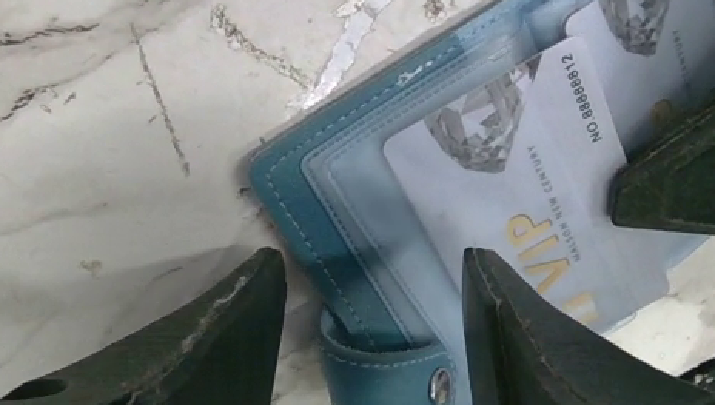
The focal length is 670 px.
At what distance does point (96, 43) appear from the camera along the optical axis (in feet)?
0.425

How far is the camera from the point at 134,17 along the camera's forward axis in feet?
0.428

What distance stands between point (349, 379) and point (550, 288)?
6.1 cm

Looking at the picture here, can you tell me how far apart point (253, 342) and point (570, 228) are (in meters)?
0.096

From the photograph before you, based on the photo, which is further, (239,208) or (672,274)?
(672,274)

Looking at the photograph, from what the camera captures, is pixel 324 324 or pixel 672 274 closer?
pixel 324 324

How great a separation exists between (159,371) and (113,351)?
0.52 inches

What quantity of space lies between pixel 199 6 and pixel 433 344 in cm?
9.8

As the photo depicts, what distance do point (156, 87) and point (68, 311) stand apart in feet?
0.166

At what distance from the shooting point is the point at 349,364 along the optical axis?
160 mm

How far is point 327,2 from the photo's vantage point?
143mm

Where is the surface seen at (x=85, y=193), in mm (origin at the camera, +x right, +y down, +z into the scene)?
(-54, -2, 138)

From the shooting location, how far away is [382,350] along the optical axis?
16.9 centimetres

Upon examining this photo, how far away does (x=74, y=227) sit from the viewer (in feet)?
0.456

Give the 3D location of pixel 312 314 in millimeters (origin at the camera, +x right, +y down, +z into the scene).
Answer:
(-11, 28, 168)

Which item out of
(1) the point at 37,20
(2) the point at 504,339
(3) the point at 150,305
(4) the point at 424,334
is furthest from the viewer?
(4) the point at 424,334

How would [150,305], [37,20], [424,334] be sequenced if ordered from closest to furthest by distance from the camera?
[37,20], [150,305], [424,334]

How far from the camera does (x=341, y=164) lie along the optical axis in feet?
0.500

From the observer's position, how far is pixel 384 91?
0.151 m

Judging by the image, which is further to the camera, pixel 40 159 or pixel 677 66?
pixel 677 66

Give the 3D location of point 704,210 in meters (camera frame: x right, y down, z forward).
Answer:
(0.085, 0.002, 0.158)

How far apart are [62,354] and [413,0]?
10.8cm

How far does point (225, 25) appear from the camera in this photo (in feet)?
0.450
